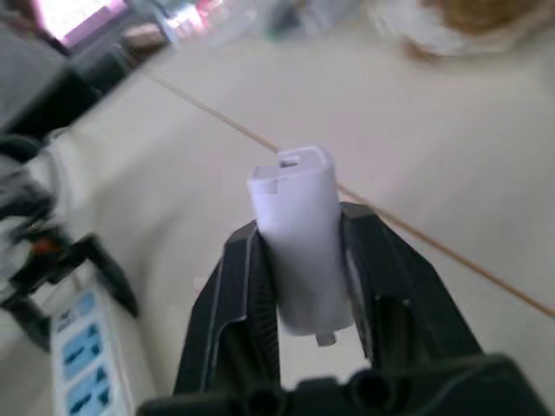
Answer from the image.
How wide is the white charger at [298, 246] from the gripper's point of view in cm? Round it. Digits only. 2
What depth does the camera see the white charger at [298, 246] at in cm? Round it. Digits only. 8
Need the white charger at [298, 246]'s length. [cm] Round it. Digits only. 6
